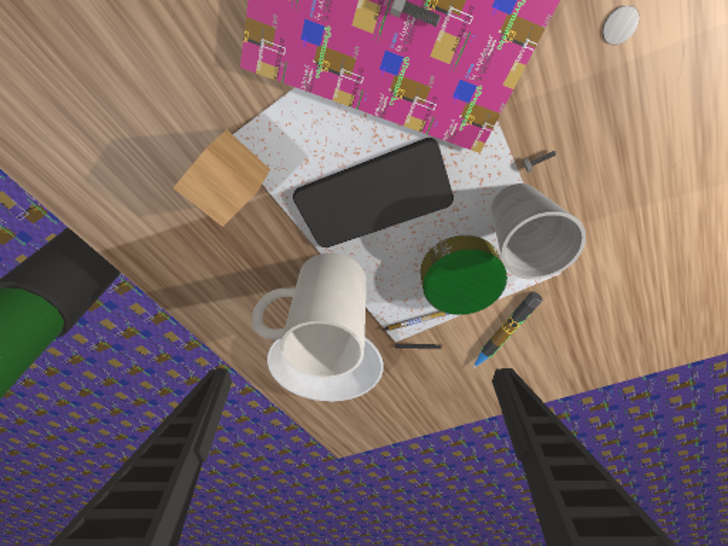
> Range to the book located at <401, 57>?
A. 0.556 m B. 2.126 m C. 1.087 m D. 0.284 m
D.
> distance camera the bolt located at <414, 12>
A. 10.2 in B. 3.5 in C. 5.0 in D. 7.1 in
A.
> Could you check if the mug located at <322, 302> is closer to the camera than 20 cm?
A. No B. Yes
A.
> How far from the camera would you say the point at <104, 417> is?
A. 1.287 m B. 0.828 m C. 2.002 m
C.
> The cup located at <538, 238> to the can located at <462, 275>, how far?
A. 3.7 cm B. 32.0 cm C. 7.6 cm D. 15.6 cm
C.
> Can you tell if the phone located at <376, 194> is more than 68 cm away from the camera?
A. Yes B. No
B.
